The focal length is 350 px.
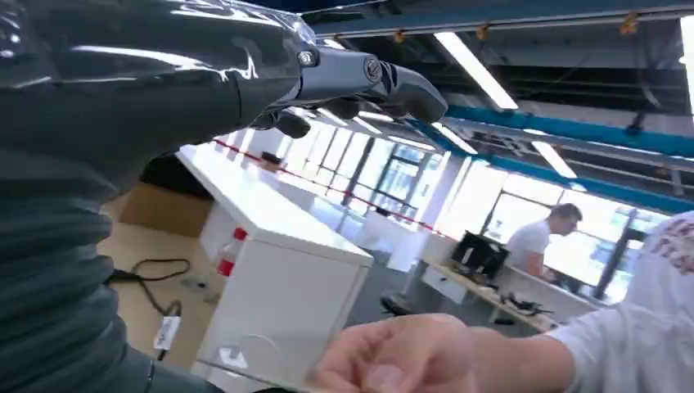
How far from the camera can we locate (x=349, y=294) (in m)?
0.515

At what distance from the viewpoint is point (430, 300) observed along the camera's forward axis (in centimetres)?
252.1

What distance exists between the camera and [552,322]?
7.327 ft

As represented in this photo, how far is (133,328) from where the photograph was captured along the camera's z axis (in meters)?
0.512

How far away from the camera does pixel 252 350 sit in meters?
0.434
